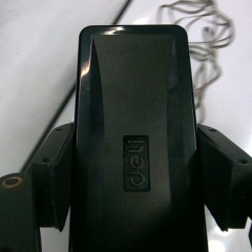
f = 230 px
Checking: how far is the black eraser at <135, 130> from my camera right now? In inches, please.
I'd say 3.2 in.
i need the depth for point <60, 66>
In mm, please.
The depth is 142 mm.
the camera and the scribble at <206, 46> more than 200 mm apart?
no
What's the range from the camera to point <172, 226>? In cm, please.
Its depth is about 7.5 cm.
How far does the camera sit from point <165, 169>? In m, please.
Roughly 0.079 m from the viewpoint.
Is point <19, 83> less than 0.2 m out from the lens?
yes
